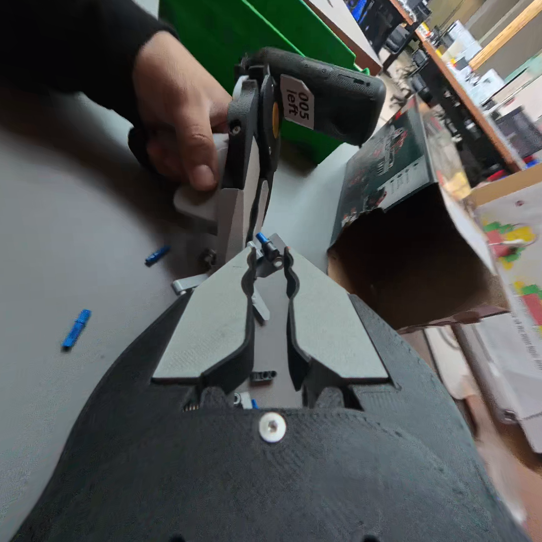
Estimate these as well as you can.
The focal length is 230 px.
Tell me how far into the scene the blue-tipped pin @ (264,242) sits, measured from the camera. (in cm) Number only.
14.7

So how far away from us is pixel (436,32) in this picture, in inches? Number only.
151.2

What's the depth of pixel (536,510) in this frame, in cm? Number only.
34.1

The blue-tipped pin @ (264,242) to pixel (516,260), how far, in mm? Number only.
336

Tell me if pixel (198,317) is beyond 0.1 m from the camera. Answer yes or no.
no

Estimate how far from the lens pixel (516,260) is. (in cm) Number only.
28.1

